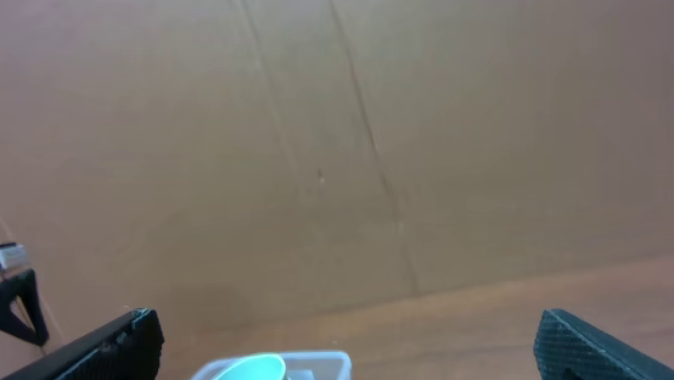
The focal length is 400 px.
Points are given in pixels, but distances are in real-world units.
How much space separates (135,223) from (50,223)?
0.687 feet

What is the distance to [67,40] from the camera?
692mm

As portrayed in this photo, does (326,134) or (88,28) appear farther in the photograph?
(88,28)

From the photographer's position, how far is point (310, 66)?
599 mm

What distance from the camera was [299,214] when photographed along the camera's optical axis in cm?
66.7

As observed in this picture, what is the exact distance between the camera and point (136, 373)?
86mm

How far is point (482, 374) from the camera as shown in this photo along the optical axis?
0.434 m

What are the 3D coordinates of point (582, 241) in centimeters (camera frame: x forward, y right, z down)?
(56.5, 35.7, 7.5)

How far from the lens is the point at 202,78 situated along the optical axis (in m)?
0.647

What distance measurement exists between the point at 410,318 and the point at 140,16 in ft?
2.123

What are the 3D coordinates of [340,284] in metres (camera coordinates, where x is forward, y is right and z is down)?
(0.681, 0.006, 0.162)

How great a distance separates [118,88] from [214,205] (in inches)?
10.37

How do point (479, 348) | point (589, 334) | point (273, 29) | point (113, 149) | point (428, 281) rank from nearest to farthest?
1. point (589, 334)
2. point (479, 348)
3. point (273, 29)
4. point (428, 281)
5. point (113, 149)

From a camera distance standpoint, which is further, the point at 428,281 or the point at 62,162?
the point at 62,162

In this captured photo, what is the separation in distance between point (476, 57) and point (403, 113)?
0.125 m

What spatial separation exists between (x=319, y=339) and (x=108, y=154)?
1.664 feet

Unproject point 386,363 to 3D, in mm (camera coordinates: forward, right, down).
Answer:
(507, 64, 223)

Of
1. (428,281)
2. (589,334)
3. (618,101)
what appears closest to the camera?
(589,334)

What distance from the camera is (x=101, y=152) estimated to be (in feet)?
2.409

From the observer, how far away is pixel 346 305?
68.9 centimetres

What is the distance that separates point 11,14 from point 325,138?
614 mm

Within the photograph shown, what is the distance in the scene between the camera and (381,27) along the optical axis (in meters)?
0.559

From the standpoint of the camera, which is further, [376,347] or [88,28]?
[88,28]
